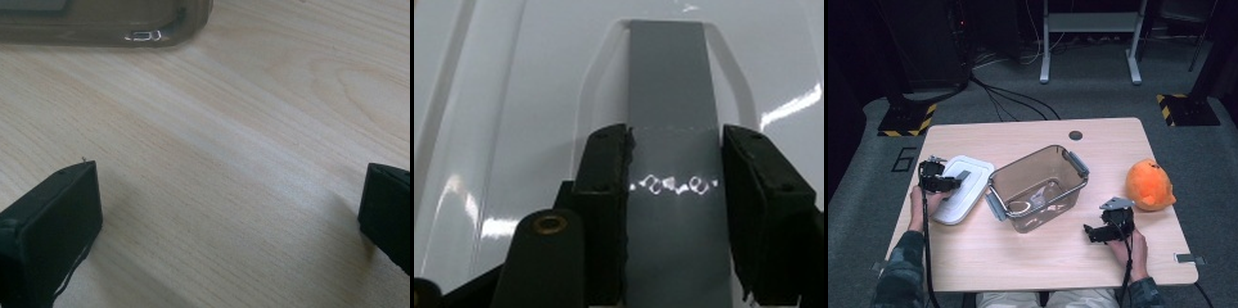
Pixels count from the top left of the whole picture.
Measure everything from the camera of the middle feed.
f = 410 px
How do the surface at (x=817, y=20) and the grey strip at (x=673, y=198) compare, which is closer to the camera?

grey strip at (x=673, y=198)

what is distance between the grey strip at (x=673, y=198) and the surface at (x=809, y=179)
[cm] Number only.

6.6

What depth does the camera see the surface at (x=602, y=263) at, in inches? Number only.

3.1

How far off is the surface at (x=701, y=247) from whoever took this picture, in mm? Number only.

92

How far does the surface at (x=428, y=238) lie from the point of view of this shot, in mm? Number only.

127

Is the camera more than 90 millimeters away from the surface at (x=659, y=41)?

Yes

